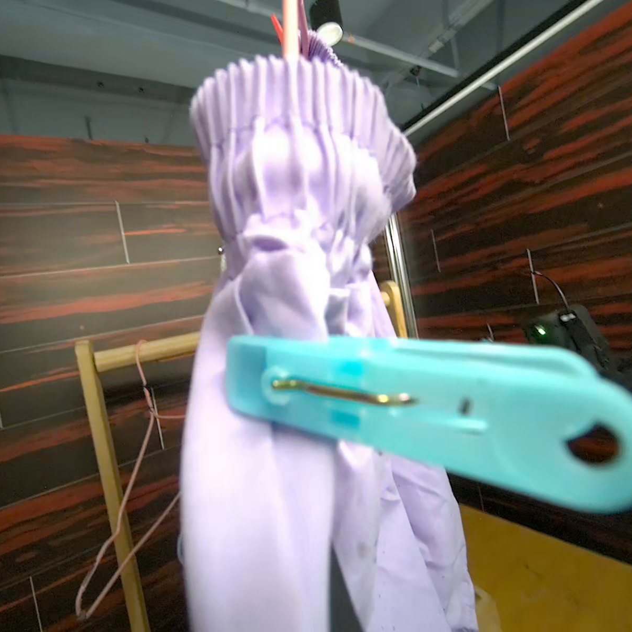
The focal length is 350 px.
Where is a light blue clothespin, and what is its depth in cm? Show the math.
Location: (461, 428)
Edges: (431, 463), (466, 343)
Span in pixels = sqrt((466 - 431)^2 + (463 - 343)^2) = 125 px
Real span ≈ 2.3 cm
Depth = focal length * real span / span in pixels = 350 * 2.3 / 125 = 6.4 cm
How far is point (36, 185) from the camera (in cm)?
58.8
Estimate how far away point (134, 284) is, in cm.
66.0
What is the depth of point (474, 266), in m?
0.858
